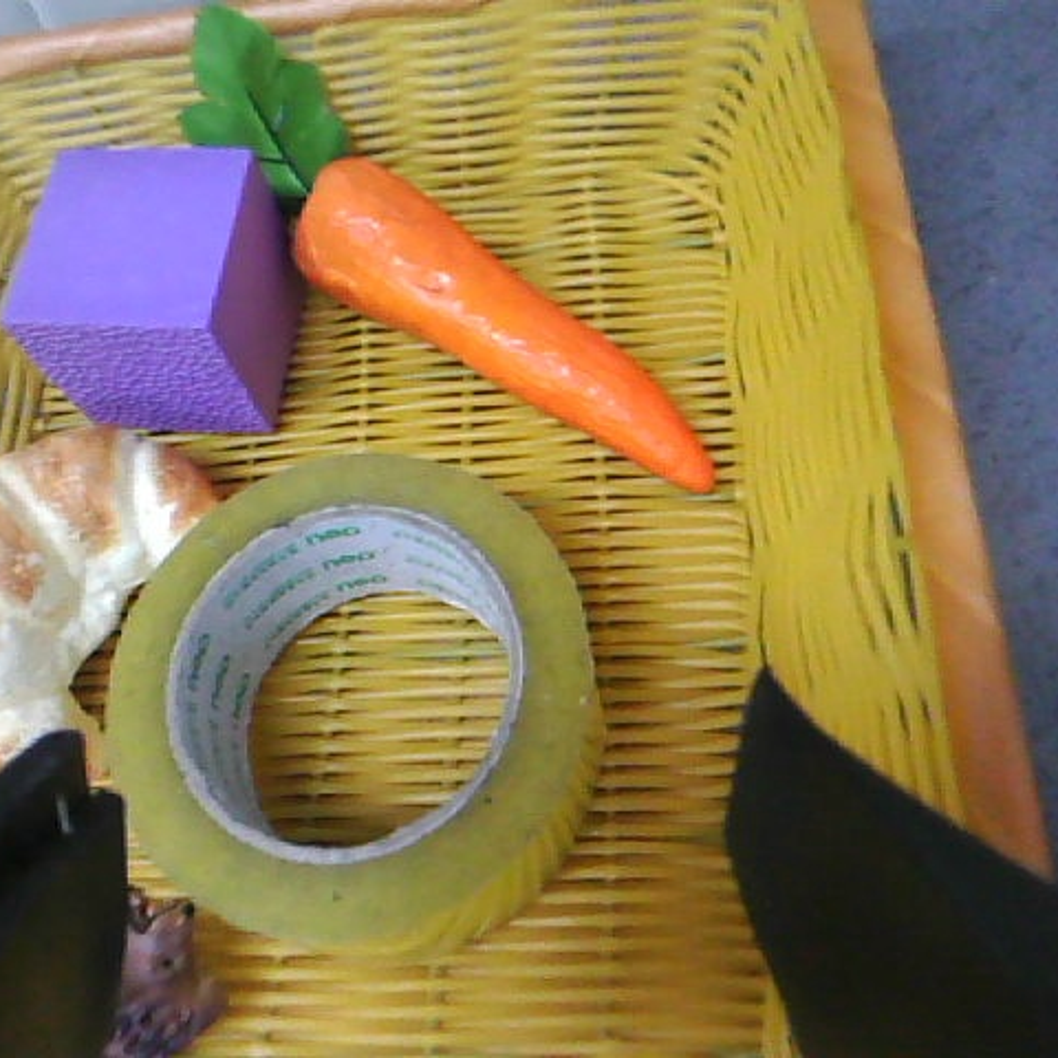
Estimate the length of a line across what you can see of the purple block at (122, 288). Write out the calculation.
True size ≈ 8.2 cm
Edge pixels: (9, 288), (296, 288)
Apparent size = 296 − 9 = 287 px
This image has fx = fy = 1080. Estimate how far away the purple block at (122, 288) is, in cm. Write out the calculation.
Distance = focal length × true size / apparent size = 1080 × 8.2 / 287 = 30.9 cm
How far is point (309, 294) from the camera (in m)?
0.347
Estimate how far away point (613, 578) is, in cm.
29.2
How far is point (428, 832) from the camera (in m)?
0.223
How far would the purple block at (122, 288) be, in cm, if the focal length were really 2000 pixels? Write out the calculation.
Distance = focal length × true size / apparent size = 2000 × 8.2 / 287 = 57.1 cm
